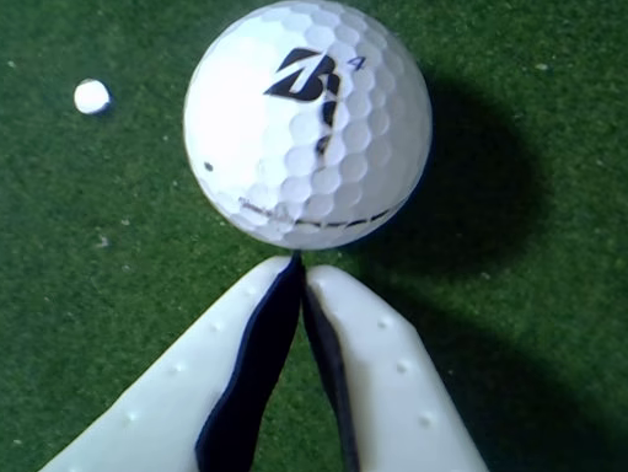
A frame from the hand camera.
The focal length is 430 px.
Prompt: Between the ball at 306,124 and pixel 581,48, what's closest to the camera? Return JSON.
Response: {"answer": "ball at 306,124"}

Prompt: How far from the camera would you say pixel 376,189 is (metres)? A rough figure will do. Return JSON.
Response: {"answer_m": 0.10}

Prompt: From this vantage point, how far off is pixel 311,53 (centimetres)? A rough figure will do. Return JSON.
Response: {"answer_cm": 9}

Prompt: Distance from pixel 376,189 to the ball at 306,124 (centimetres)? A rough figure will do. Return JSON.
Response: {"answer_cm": 2}

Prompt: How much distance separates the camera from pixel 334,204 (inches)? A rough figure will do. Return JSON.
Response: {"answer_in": 4}

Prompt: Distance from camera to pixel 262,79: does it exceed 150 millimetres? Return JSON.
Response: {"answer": false}

